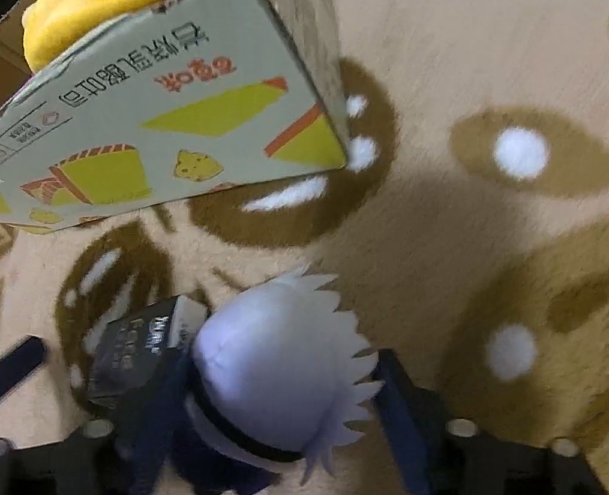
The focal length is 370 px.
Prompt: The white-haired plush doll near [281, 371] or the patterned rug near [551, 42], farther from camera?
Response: It would be the patterned rug.

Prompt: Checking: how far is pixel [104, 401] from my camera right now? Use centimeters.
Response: Depth: 15.0 cm.

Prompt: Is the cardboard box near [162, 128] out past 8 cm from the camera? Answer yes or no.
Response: Yes

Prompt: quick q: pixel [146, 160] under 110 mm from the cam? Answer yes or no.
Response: No

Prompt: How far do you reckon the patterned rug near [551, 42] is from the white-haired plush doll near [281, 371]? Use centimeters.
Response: Somewhere around 20.8 cm.

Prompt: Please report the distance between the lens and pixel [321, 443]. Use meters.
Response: 0.101 m.

